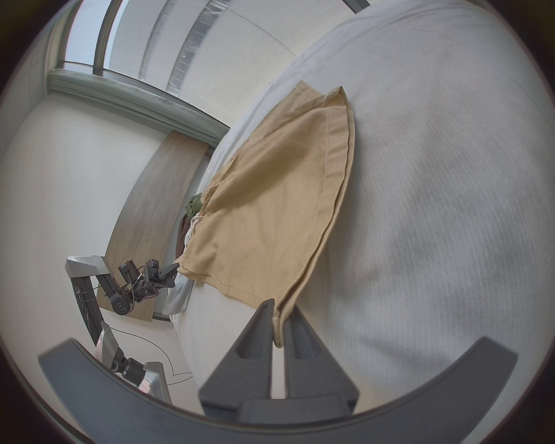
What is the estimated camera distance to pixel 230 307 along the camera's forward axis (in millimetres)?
201

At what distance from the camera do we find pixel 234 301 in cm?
19.6

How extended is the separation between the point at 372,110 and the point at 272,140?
0.12m

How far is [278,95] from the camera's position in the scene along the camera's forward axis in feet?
1.30

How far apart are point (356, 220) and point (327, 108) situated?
12.7 cm

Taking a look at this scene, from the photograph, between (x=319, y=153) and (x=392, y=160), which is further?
(x=319, y=153)

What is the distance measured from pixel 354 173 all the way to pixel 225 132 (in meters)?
1.41

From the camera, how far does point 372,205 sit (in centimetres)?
9.4

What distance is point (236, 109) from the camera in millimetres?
1077

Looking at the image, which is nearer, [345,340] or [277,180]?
[345,340]

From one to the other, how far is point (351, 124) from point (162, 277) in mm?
517

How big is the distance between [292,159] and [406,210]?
0.419ft

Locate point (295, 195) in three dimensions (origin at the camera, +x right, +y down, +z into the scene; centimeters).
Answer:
(2.0, -2.8, 15.4)

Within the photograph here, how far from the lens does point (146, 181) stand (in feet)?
2.87

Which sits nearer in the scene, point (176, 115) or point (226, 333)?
point (226, 333)

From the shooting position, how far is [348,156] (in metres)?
0.11

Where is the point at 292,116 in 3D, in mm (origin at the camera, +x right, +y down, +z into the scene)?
(21, -143, 176)

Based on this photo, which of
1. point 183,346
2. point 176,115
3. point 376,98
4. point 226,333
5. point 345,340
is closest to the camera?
point 345,340

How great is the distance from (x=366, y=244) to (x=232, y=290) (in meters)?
0.17

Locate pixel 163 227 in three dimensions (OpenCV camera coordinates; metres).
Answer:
(-0.782, 0.036, 0.881)

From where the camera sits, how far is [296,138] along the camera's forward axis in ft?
0.50

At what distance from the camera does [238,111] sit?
3.573ft

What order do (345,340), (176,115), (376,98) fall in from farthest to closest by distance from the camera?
(176,115), (376,98), (345,340)
